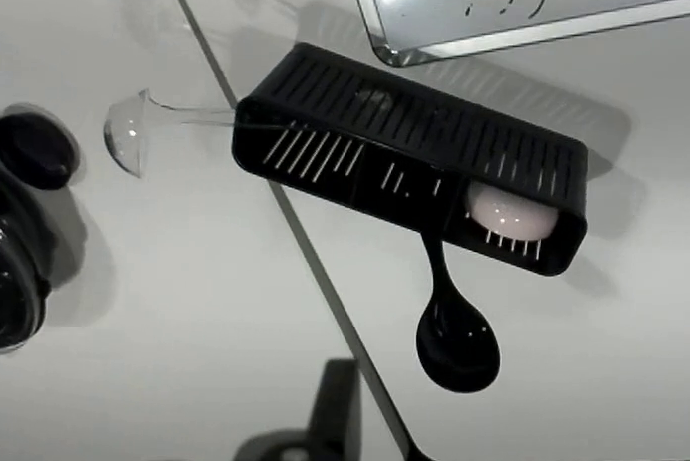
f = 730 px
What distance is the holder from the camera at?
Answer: 52.5 centimetres
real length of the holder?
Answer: 24.8 centimetres
